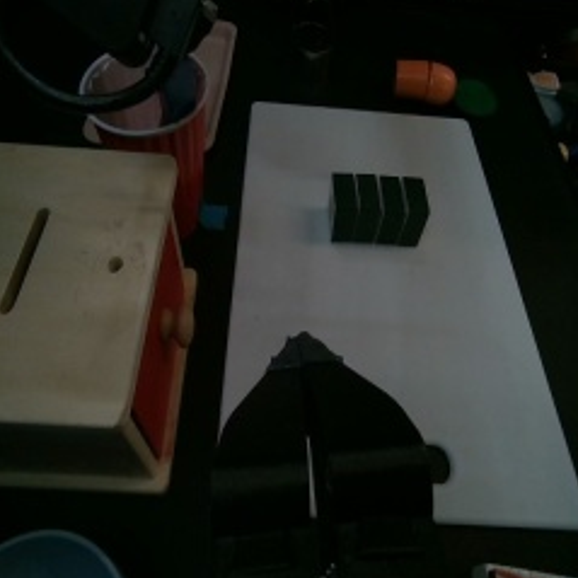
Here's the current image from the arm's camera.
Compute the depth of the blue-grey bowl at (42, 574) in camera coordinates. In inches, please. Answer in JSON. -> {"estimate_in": 8.5}
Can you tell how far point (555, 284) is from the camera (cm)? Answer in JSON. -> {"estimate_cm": 36.3}
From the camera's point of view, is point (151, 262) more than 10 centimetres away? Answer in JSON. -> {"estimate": true}
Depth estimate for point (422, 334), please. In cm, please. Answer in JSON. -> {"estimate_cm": 33.0}
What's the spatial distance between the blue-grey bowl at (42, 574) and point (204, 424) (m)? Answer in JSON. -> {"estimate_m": 0.118}
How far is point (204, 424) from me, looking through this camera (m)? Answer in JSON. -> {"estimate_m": 0.288}
